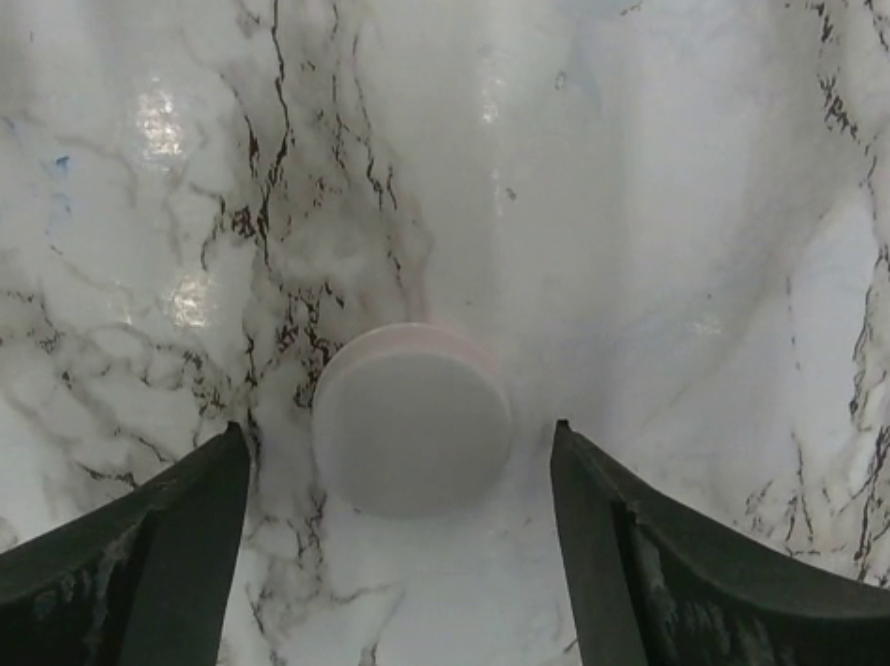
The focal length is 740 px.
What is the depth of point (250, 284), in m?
0.140
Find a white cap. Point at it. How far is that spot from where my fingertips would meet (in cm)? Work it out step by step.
Where the fingertips would meet: at (397, 448), depth ~ 14.9 cm
White cap: at (412, 404), depth ~ 14.1 cm
Ahead = object depth - fingertip depth = 14.1 - 14.9 = -0.8 cm
Right of the fingertips ~ 0.3 cm
Down from the fingertips ~ -0.9 cm
Total distance = sqrt(ahead**2 + right**2 + down**2) = sqrt((-0.8)**2 + 0.3**2 + (-0.9)**2) = 1.2 cm
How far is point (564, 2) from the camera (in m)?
0.122
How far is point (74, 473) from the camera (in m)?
0.155
